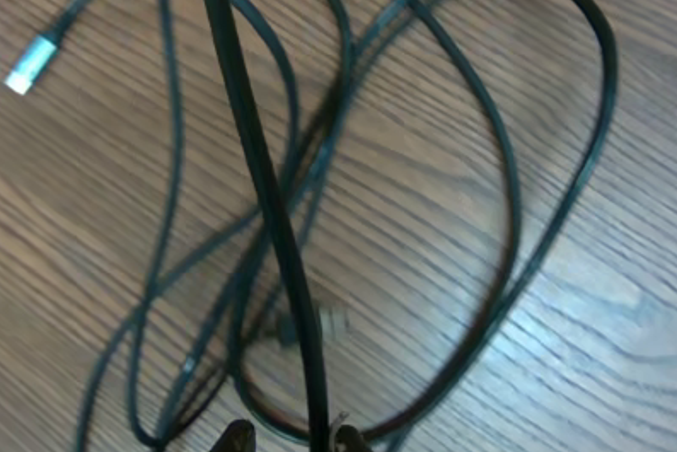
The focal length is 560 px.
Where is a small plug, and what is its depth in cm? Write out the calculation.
Position in the image: (34, 58)
Edge pixels: (13, 90), (50, 37)
Span in the image = √((50 − 13)² + (90 − 37)²) = 65 px
Real span ≈ 3.1 cm
Depth = focal length × real span ÷ span in the image = 560 × 3.1 ÷ 65 = 26.7 cm
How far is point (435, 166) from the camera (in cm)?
24.0
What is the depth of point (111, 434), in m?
0.257
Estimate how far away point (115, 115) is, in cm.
25.9
